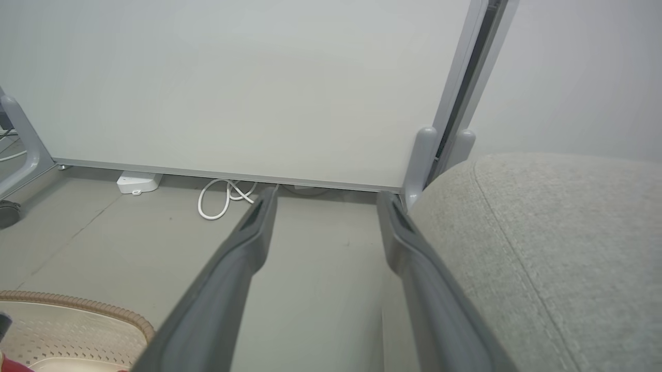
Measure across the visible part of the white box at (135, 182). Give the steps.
Actual size ≈ 10.2 cm
Opposite edges: (117, 181), (158, 185)
Apparent size = sqrt((158 - 117)^2 + (185 - 181)^2) = 41 px
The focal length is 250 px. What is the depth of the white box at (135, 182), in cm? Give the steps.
Distance = focal length * actual size / apparent size = 250 * 10.2 / 41 = 62.2 cm
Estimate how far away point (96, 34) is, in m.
0.45
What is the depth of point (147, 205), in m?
0.64
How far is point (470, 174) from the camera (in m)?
0.24
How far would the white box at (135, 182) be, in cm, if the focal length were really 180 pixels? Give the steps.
Distance = focal length * actual size / apparent size = 180 * 10.2 / 41 = 44.8 cm
